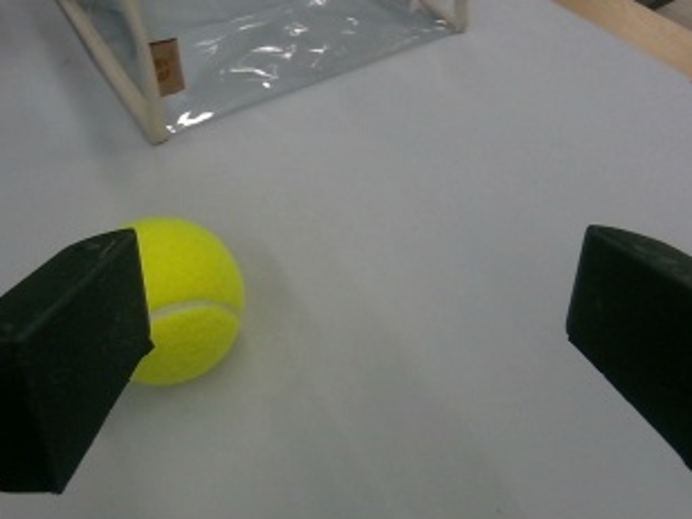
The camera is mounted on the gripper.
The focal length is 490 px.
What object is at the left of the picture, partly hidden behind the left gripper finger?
It is a tennis ball.
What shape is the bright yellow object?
Round, like a sphere
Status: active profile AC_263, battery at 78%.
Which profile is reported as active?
AC_263
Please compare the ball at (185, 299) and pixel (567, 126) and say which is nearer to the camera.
the ball at (185, 299)
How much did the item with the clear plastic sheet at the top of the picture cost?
I can't tell what it cost from the photo.
